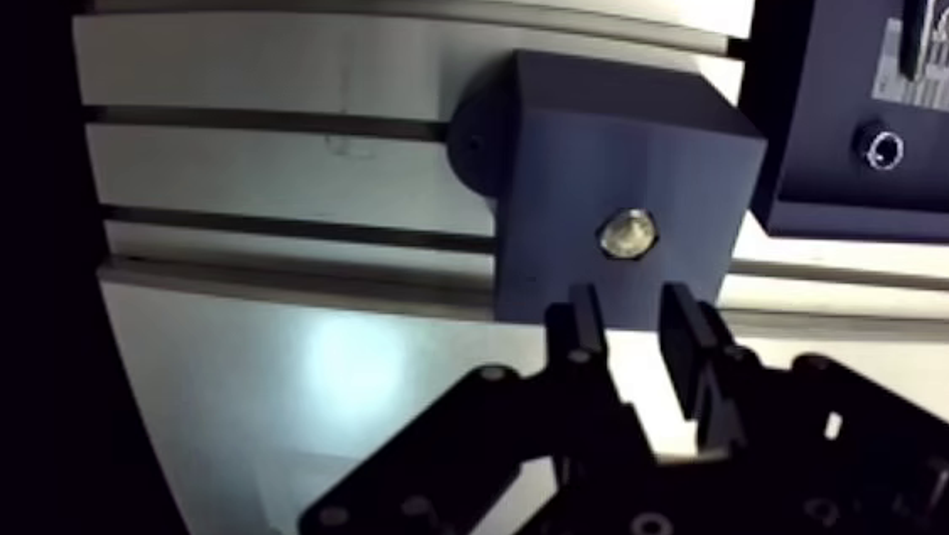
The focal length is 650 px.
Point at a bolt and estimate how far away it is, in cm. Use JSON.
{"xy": [627, 235], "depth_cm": 19.6}
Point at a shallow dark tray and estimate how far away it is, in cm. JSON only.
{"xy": [825, 93], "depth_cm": 23.7}
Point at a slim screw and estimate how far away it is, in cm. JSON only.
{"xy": [924, 0], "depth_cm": 20.7}
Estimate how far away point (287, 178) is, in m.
0.259
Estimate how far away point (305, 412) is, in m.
0.312
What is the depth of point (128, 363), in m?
0.292
